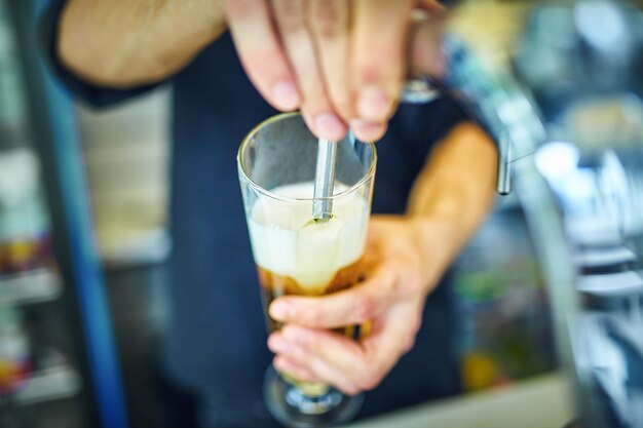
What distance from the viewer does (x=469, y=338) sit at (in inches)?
73.5

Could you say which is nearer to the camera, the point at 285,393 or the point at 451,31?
the point at 451,31

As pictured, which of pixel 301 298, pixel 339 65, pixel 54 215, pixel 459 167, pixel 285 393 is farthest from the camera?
pixel 54 215

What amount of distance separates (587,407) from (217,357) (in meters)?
0.62

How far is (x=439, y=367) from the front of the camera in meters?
1.07

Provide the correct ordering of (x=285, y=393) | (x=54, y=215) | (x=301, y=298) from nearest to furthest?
1. (x=301, y=298)
2. (x=285, y=393)
3. (x=54, y=215)

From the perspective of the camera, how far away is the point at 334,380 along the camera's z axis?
2.02 ft

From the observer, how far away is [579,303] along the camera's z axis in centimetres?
56

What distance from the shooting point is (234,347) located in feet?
3.22

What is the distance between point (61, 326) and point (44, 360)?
11 centimetres

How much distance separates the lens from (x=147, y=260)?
2.00 metres

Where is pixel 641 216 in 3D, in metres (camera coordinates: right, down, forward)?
(0.26, 0.00, 0.54)

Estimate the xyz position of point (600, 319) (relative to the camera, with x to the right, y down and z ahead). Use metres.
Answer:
(0.23, 0.09, 0.55)

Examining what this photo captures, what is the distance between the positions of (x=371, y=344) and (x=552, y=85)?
1.62ft

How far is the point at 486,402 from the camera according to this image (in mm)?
815

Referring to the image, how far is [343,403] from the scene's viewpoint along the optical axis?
725 mm

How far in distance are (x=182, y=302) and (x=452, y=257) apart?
17.1 inches

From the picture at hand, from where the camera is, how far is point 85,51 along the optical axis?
74 centimetres

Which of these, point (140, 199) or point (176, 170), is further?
point (140, 199)

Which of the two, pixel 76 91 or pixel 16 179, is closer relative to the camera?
pixel 76 91

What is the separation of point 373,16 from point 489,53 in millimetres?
216

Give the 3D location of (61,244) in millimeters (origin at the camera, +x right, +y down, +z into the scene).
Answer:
(-667, 79, 1722)

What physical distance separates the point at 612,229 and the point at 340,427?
0.39m
